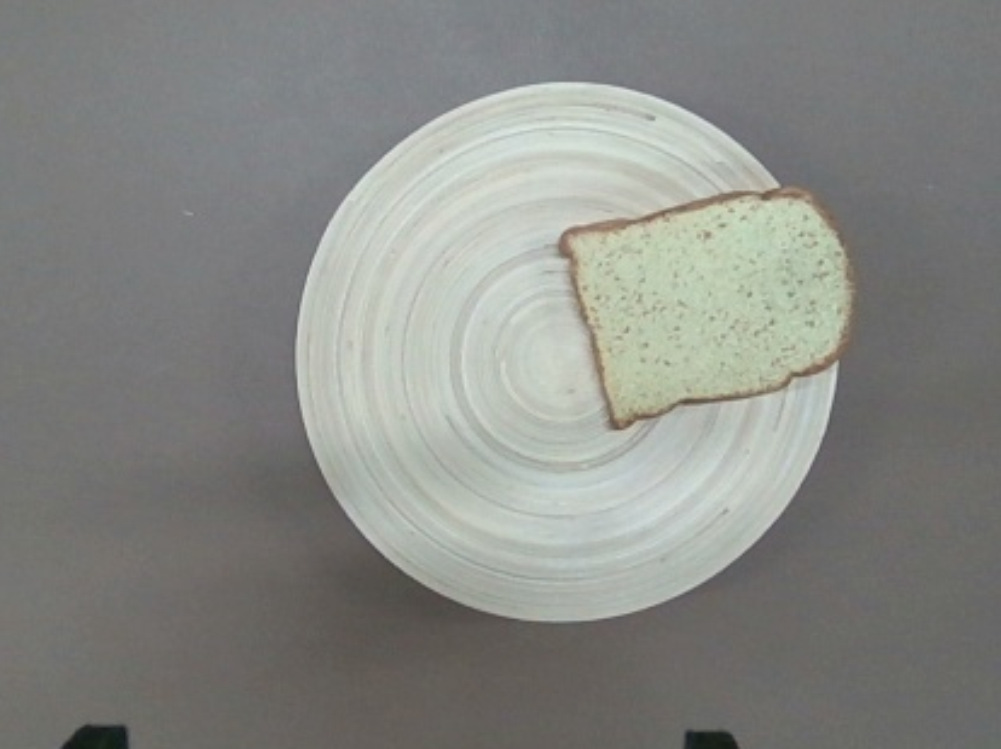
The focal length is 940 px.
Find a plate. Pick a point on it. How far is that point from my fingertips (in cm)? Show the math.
Where the fingertips would meet: pixel (410, 748), depth ≈ 16.4 cm
Plate: pixel (470, 450), depth ≈ 54.6 cm
Ahead = object depth - fingertip depth = 54.6 - 16.4 = 38.2 cm
Right of the fingertips ≈ 1.1 cm
Down from the fingertips ≈ -3.0 cm
Distance = √(ahead² + right² + down²) = √(38.2² + 1.1² + (-3.0)²) = 38.3 cm
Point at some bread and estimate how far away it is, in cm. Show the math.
Position in the image: (716, 298)
Edge pixels: (590, 329), (851, 265)
Apparent size = √((851 - 590)² + (329 - 265)²) = 269 px
Real size ≈ 13.8 cm
Depth = focal length · real size / apparent size = 940 · 13.8 / 269 = 48.2 cm
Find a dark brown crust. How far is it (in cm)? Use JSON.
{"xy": [782, 192], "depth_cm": 47.7}
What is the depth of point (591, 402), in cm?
54.6
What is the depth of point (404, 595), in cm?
57.6
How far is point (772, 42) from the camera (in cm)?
52.3
